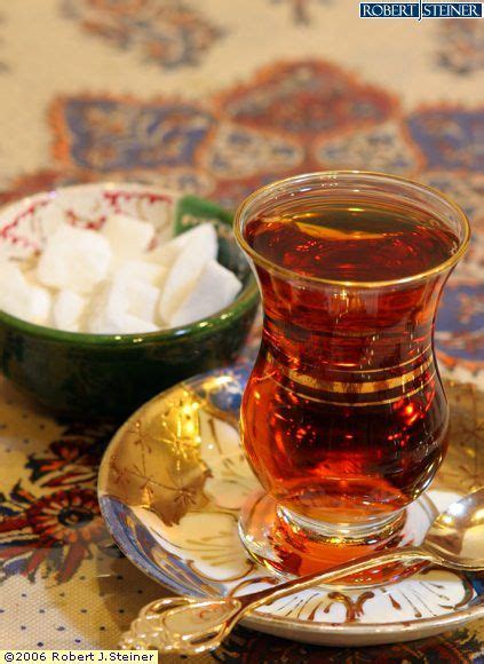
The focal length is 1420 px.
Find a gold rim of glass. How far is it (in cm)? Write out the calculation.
Position in the image: (339, 282)
Endpoints: (233, 224), (469, 236)
Apparent span = √((469 - 233)² + (236 - 224)²) = 236 px
Real span ≈ 5.4 cm
Depth = focal length · real span / apparent span = 1420 · 5.4 / 236 = 32.5 cm
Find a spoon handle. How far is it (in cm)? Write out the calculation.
Position in the image: (227, 611)
Endpoints: (119, 643), (437, 556)
Apparent span = √((437 - 119)² + (643 - 556)²) = 330 px
Real span ≈ 7.1 cm
Depth = focal length · real span / apparent span = 1420 · 7.1 / 330 = 30.6 cm
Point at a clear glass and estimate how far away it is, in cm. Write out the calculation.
Position in the image: (342, 371)
Endpoints: (291, 570), (366, 175)
Apparent span = √((366 - 291)² + (570 - 175)²) = 402 px
Real span ≈ 9.4 cm
Depth = focal length · real span / apparent span = 1420 · 9.4 / 402 = 33.2 cm
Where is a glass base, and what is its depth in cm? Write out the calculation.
Position in the image: (319, 543)
Endpoints: (239, 529), (420, 566)
Apparent span = √((420 - 239)² + (566 - 529)²) = 185 px
Real span ≈ 4.5 cm
Depth = focal length · real span / apparent span = 1420 · 4.5 / 185 = 34.5 cm
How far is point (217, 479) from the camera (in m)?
0.375
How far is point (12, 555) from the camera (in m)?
0.359
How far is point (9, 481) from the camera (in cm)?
38.7
